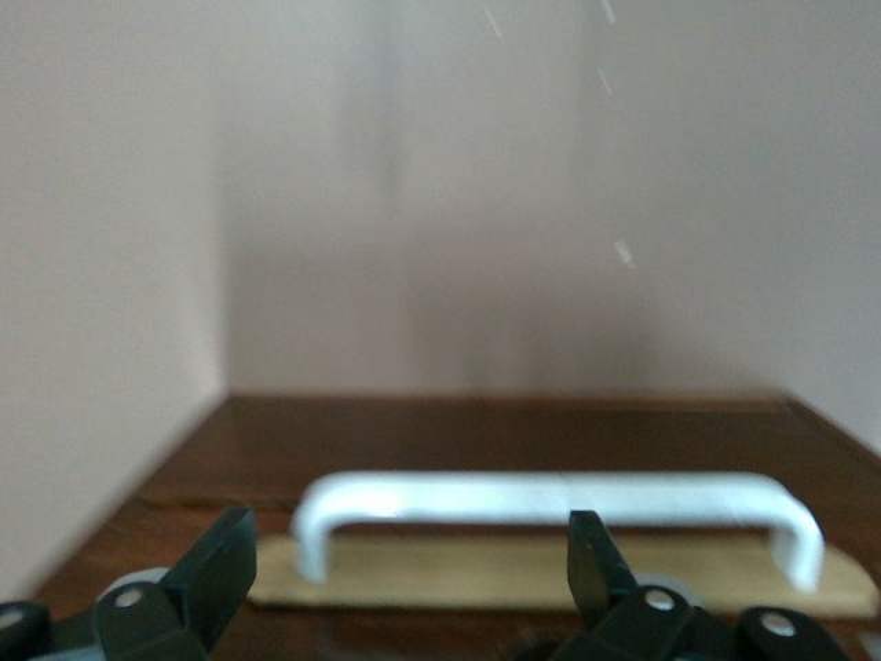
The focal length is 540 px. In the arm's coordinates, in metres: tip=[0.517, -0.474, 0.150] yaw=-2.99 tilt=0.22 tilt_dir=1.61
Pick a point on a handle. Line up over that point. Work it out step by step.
Handle: at (527, 499)
Spot straight below the gripper: (433, 359)
Offset right in the picture ≈ 0.036 m
Offset up in the picture ≈ 0.010 m, after correcting for the viewing angle (in raw pixels, the point is below the landing spot)
Picture right, in the arm's axes = (cos(yaw), sin(yaw)) = (cos(-2.99), sin(-2.99)) = (-0.989, -0.151)
Picture up, in the arm's axes = (-sin(yaw), cos(yaw)) = (0.151, -0.989)
Move = offset right × picture right + offset up × picture up = 0.036 × (-0.989, -0.151) + 0.010 × (0.151, -0.989) = (-0.034, -0.015) m
New position = tip + move = (0.517, -0.474) + (-0.034, -0.015) = (0.483, -0.489) m
Length of the move = √((-0.034)² + (-0.015)²) = 0.037 m
Lined up before moving (within 0.02 m)? 0.037 ≥ 0.02, so no
